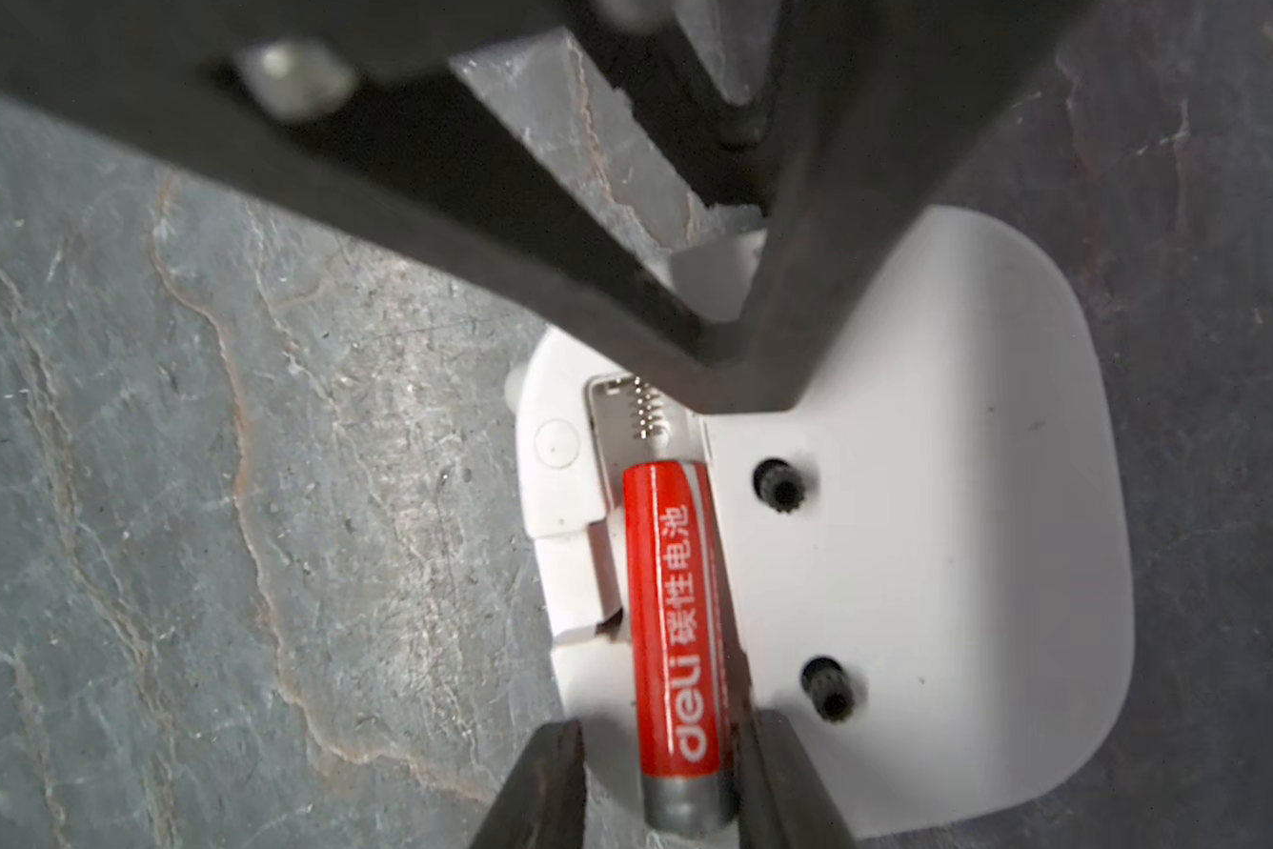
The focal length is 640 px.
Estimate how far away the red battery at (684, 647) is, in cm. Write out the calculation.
True size ~ 1.4 cm
Opposite edges: (633, 651), (723, 645)
Apparent size = sqrt((723 - 633)**2 + (651 - 645)**2) = 90 px
Depth = focal length * true size / apparent size = 640 * 1.4 / 90 = 10.0 cm
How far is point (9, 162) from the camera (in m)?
0.140
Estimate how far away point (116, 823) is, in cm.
14.8
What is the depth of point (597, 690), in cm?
10.2
